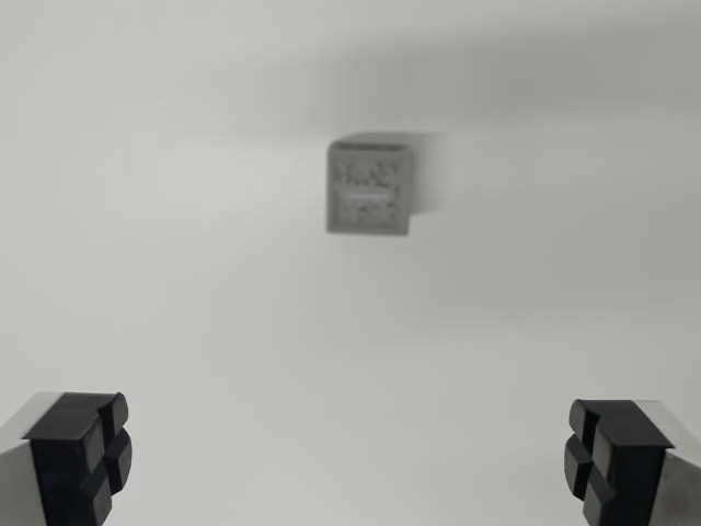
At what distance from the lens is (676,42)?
37.3cm

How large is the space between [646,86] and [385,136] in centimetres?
18.1

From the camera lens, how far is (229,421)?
468 mm

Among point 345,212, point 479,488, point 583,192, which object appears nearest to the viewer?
point 345,212

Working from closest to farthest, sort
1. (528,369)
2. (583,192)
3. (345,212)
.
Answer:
(345,212) → (583,192) → (528,369)

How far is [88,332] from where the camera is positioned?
0.45 meters

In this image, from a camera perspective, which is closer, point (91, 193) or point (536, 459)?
point (91, 193)

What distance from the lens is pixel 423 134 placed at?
39.5cm

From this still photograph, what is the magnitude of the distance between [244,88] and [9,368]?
0.988 feet

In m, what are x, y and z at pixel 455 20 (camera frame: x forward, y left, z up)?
(0.373, -0.064, 0.163)

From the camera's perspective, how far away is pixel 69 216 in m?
0.42

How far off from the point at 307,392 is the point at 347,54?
26.4 centimetres

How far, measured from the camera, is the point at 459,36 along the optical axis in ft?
1.23

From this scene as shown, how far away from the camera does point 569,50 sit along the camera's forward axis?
377mm

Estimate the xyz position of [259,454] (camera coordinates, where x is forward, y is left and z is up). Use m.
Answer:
(0.477, 0.085, -0.162)

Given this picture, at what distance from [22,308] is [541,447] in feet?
1.43

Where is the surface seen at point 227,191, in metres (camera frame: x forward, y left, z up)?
(0.411, 0.097, 0.054)

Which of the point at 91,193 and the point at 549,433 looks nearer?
the point at 91,193

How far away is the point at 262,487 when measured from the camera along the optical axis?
0.49 m

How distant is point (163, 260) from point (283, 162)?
0.396 feet

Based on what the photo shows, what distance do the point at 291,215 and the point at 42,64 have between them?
20.0cm

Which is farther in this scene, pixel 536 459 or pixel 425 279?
pixel 536 459

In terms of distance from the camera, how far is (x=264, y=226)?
1.370 ft
